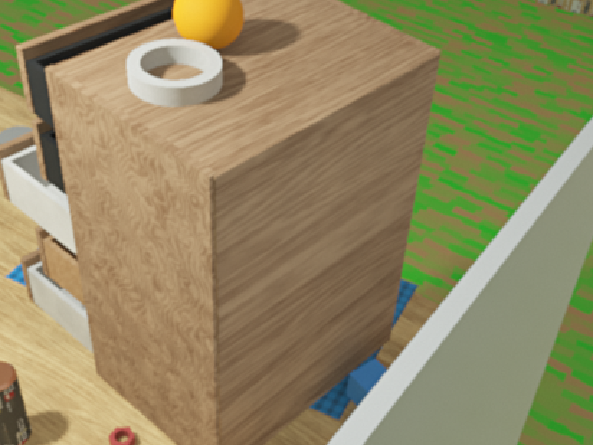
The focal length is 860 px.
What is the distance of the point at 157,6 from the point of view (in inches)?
45.87

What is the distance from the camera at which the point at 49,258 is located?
1.293 m

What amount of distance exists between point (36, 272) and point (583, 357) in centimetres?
181.8

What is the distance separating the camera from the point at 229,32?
101.0cm

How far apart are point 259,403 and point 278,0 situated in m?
0.538

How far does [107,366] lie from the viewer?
1287 millimetres

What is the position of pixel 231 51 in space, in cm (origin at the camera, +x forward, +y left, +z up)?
(104.4, 7.7, 20.4)

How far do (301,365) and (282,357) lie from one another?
6.2 cm

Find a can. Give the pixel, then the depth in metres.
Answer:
(3, 403), 1.159 metres

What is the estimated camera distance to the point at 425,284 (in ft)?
9.275

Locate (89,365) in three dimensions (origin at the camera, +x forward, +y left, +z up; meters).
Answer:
(1.346, 0.317, -0.220)

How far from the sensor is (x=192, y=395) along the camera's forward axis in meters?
1.123

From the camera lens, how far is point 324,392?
131.6 centimetres

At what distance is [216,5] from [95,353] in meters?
0.572

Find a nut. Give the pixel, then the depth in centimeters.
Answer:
(121, 434), 124.2 centimeters

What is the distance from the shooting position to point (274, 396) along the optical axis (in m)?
1.192
